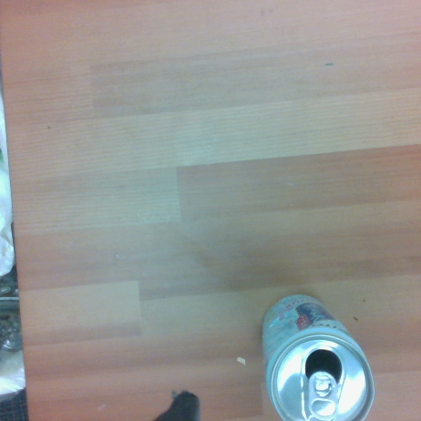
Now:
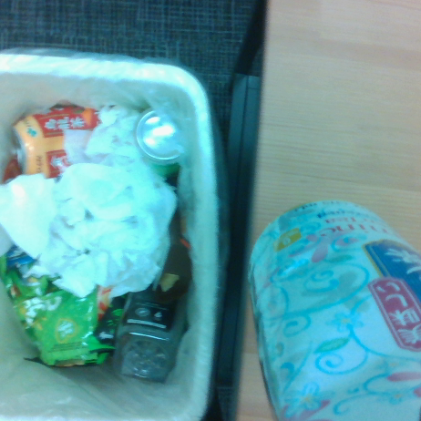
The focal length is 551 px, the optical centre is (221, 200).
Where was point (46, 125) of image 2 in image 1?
out of view
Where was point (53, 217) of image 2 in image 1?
out of view
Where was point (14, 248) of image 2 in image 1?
out of view
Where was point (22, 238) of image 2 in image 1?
out of view
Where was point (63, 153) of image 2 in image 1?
out of view
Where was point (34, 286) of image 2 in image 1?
out of view
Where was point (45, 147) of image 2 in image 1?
out of view
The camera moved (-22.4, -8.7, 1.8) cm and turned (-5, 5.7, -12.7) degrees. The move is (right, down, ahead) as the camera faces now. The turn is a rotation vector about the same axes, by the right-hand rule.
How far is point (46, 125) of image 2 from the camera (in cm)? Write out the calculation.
In image 1: out of view, so can't triangulate
Depth ~ 55.4 cm
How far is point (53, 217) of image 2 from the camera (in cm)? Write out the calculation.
In image 1: out of view, so can't triangulate
Depth ~ 53.3 cm
